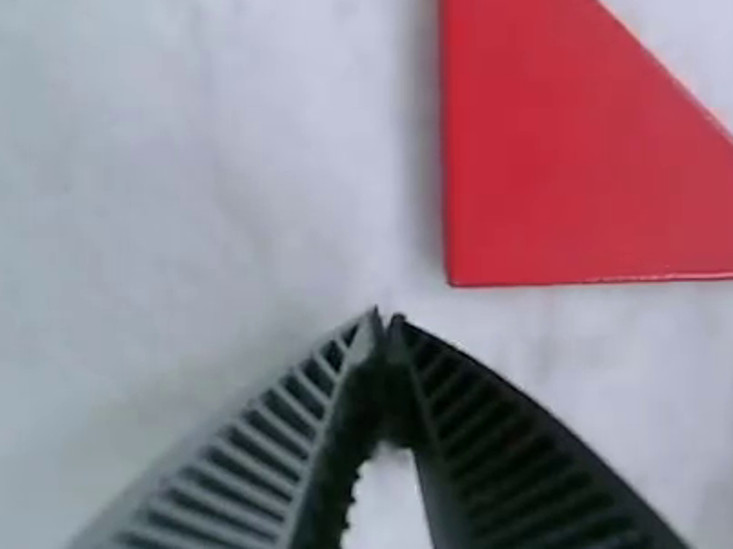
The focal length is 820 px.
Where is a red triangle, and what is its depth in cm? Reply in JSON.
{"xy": [592, 175], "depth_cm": 12.6}
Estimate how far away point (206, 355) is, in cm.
12.9
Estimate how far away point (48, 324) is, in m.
0.127
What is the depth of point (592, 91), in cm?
12.6
